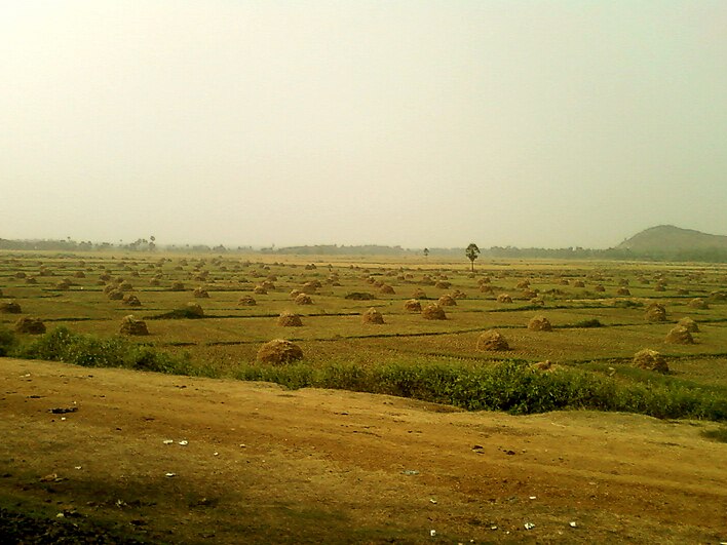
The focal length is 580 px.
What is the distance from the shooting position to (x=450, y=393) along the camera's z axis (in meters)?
13.2

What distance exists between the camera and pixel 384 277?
7250 centimetres

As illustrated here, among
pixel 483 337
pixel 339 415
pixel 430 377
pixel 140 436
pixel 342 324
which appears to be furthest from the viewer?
pixel 342 324

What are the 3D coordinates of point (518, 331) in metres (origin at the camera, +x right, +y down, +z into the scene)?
(7.92, 3.01, 29.72)

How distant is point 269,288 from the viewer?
51326 mm

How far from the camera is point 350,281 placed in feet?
211

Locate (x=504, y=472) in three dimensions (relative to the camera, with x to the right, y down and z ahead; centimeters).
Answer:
(189, 269, 777)

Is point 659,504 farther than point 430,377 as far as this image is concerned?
No

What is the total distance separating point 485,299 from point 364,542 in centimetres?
4243

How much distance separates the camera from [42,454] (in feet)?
24.2

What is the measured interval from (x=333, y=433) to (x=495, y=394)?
4.89 metres

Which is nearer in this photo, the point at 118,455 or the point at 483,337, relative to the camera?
the point at 118,455

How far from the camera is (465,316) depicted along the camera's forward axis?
115ft

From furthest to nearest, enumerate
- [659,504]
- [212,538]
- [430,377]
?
[430,377]
[659,504]
[212,538]

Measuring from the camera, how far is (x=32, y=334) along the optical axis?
23060 mm

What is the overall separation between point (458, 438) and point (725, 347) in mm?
21888

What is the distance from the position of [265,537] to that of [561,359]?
60.0 feet

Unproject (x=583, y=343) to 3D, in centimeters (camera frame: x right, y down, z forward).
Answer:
(993, 320, 2620)

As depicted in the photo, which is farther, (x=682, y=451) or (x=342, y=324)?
(x=342, y=324)

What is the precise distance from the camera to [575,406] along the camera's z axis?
12599mm

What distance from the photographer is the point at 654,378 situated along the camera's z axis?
15.9 metres

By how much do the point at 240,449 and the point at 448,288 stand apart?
4832 centimetres

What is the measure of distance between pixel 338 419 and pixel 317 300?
32998 mm
